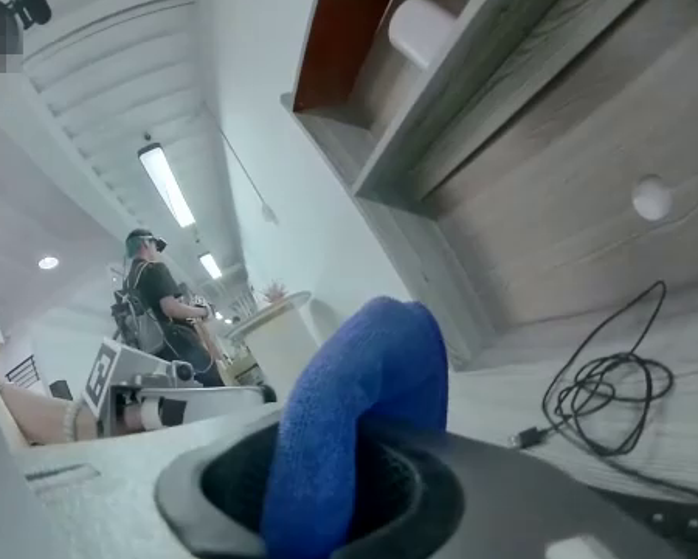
Which is the more distant of the cloth seen at 362,392 and the surface at 163,101? Answer: The surface at 163,101.
What is the Euclidean distance between the surface at 295,92 and the cloth seen at 362,392? Answer: Roughly 474 mm.
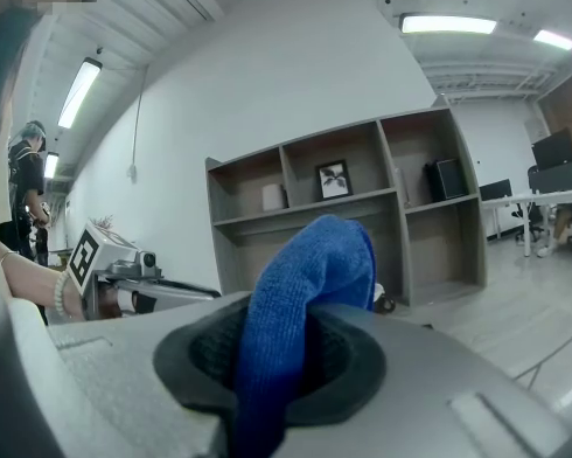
Which is the more distant of the surface at 313,248 and the surface at 207,210? Answer: The surface at 207,210.
What is the Euclidean distance between the cloth seen at 298,292 and the surface at 222,178? Answer: Roughly 726 mm.
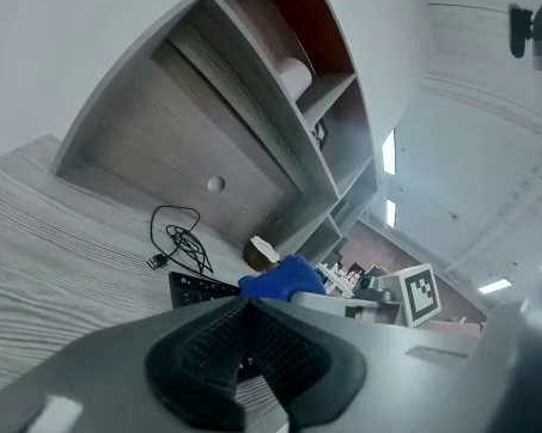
Which is the more distant of the surface at 401,241 and the cloth seen at 284,280? Answer: The surface at 401,241.
What is the Euclidean distance between the cloth seen at 284,280 and the keyboard seen at 200,291? Answer: Roughly 104 mm.
